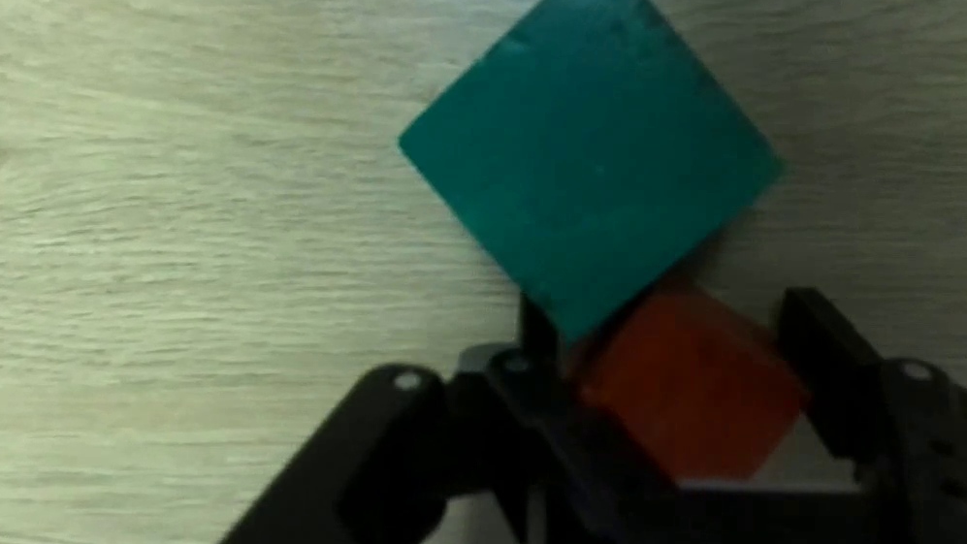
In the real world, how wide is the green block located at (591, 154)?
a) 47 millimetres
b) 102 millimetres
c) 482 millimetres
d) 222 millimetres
a
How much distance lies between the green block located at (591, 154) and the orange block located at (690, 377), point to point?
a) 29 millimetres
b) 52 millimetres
b
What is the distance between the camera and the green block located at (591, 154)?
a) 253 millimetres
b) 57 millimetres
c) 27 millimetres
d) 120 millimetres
d
